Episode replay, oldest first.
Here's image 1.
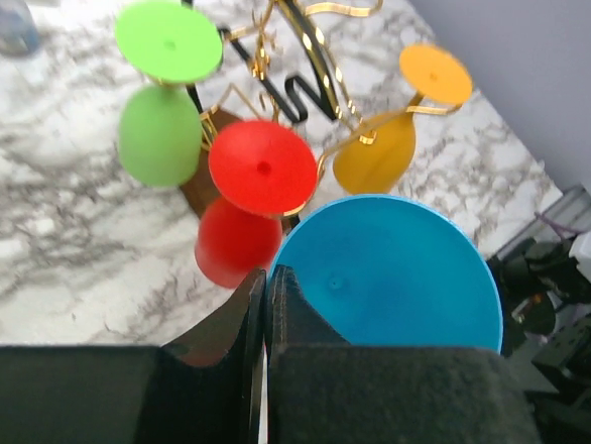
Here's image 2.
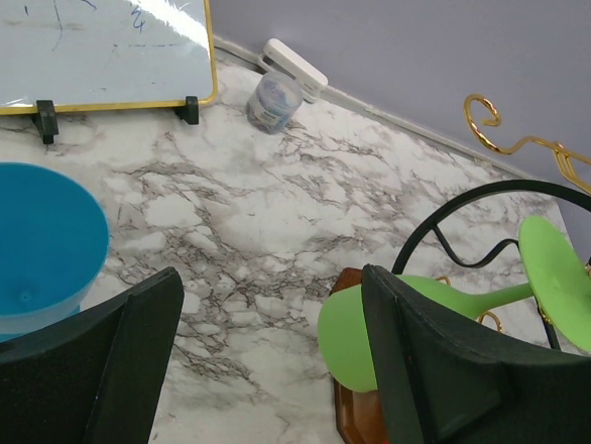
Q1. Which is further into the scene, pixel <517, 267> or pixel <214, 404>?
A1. pixel <517, 267>

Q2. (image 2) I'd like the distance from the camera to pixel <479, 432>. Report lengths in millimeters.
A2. 62 mm

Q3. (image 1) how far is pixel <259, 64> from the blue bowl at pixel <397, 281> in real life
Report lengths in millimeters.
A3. 280 mm

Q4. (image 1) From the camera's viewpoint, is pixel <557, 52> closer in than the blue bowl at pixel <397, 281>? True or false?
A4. false

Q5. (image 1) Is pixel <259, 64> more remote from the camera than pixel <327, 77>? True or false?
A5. true

